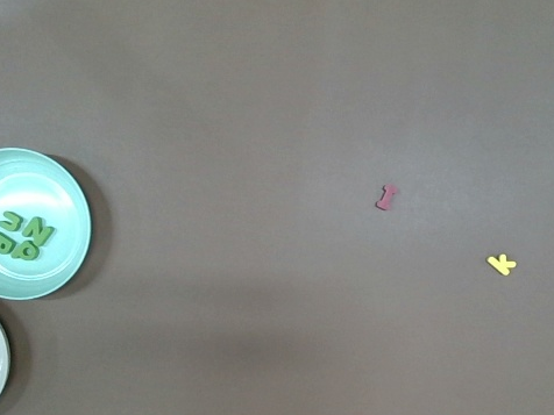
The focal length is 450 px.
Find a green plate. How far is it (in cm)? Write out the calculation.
Pixel: (21, 214)
Edges: (22, 149), (22, 299)
Apparent size = 299 − 149 = 150 px
True size ≈ 19.8 cm
Distance = focal length × true size ÷ apparent size = 450 × 19.8 ÷ 150 = 59.4 cm
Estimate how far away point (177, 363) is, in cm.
62.0
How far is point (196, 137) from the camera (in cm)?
59.8
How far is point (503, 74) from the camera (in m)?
0.58
